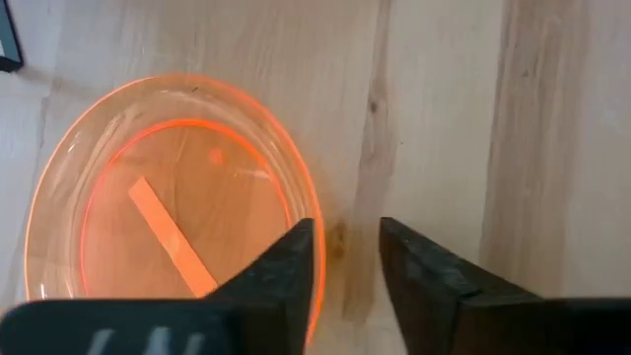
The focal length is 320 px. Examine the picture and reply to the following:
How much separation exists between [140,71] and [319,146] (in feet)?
0.36

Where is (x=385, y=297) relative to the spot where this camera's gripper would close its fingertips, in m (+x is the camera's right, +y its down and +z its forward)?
(0.017, 0.027, 0.017)

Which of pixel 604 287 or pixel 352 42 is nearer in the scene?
pixel 604 287

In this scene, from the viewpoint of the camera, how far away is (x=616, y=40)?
114 mm

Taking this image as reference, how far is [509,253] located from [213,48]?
0.521 ft

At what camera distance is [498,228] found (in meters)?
0.12

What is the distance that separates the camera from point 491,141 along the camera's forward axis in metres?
0.12

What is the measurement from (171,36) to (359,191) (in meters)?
0.13

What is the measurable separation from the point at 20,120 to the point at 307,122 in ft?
0.60

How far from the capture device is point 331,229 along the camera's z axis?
0.440ft

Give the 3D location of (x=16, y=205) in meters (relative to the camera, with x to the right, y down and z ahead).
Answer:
(-0.176, 0.014, 0.185)

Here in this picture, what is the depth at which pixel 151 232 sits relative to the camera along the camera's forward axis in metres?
0.15

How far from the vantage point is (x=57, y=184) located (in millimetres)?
173

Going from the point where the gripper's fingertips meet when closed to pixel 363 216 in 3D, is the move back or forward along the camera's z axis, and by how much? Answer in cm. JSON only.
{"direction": "forward", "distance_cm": 2.2}

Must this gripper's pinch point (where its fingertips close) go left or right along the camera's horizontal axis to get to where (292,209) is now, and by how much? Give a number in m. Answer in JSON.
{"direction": "left", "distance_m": 0.021}

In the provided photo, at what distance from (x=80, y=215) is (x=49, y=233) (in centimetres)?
2.4

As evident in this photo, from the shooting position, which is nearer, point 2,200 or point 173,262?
point 173,262

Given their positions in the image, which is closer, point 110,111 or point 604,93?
point 604,93

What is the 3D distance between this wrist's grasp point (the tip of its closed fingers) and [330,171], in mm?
36

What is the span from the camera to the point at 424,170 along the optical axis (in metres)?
0.13

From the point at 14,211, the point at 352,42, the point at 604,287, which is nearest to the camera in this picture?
the point at 604,287

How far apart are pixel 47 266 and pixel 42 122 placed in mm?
83

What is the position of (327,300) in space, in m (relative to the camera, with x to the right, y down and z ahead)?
(0.004, 0.049, 0.132)

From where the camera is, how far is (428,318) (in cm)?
7.0

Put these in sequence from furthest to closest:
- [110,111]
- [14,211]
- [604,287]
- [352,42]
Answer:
[14,211] > [110,111] > [352,42] > [604,287]

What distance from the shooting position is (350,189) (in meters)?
0.13

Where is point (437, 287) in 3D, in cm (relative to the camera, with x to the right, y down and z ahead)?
(2.4, 2.2, 6.5)
